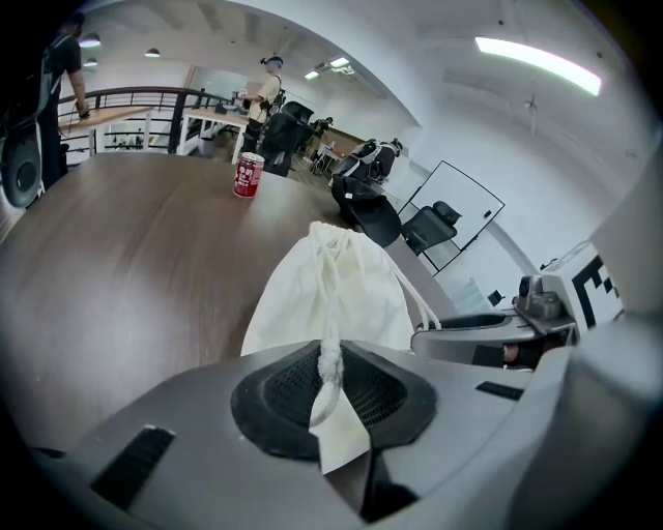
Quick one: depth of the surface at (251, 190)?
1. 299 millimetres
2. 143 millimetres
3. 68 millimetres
1. 299 millimetres
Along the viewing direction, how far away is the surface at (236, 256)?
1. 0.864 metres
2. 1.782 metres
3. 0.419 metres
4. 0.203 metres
4. 0.203 metres
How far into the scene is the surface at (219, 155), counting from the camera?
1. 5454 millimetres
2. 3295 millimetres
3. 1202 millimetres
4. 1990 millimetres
4. 1990 millimetres
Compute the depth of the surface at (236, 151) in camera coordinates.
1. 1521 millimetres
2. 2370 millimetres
1. 1521 millimetres
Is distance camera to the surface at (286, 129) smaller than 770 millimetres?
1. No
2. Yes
1. No
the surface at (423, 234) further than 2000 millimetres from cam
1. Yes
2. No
2. No
